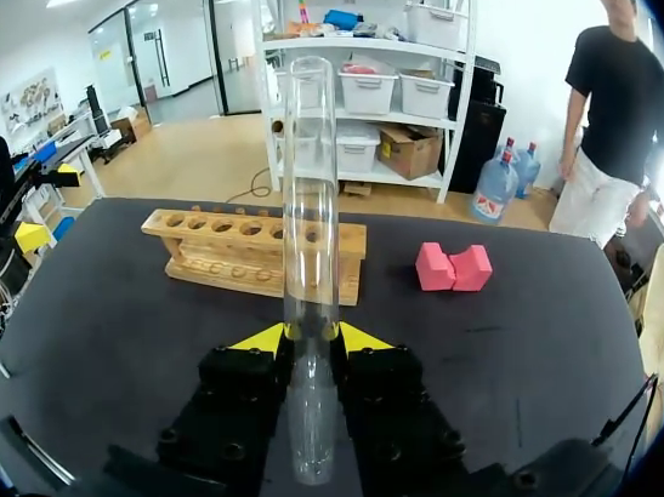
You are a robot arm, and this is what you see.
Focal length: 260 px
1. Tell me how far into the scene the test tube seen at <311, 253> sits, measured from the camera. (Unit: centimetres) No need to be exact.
The camera is 9 centimetres from the test tube seen at <311, 253>.
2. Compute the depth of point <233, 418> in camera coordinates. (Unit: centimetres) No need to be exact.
Point <233, 418> sits about 6 centimetres away.
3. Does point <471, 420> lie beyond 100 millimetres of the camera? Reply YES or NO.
YES
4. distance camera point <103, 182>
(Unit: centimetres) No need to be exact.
Approximately 199 centimetres.
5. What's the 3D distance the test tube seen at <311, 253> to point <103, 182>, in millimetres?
About 3293 millimetres.
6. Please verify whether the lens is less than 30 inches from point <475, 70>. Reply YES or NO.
NO
